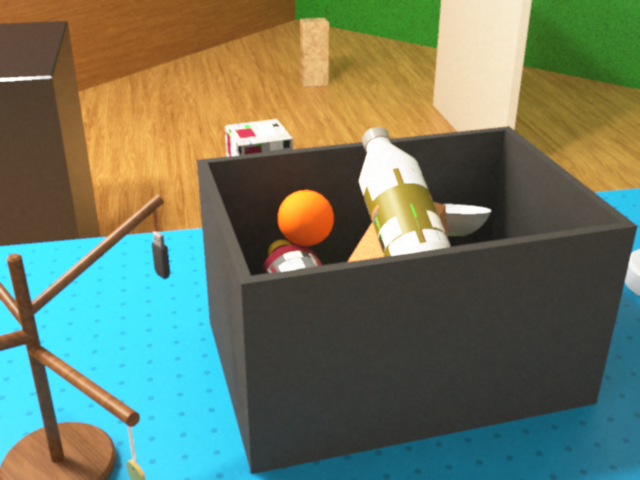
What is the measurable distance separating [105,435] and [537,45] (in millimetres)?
3873

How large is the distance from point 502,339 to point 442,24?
9.790 ft

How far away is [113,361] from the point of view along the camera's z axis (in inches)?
36.44

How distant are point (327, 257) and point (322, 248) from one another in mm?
15

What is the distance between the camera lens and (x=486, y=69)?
3114 millimetres

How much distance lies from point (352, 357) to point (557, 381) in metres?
0.239

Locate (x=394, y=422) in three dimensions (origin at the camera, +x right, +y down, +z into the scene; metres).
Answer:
(0.074, 0.181, 0.795)

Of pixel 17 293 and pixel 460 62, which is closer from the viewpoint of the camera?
pixel 17 293

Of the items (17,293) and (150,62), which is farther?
(150,62)

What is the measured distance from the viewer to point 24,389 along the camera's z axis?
0.882 meters

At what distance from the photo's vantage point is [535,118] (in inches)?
143.43

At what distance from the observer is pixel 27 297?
677mm

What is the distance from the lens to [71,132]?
2104 mm

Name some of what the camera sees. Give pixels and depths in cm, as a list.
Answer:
- bottle (398,198): 77.8 cm

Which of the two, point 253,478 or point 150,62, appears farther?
point 150,62

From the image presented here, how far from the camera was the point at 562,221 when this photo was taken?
2.837 ft

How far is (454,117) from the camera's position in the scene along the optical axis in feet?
11.519

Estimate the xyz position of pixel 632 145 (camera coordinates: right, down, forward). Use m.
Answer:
(1.319, -0.399, 3.378)
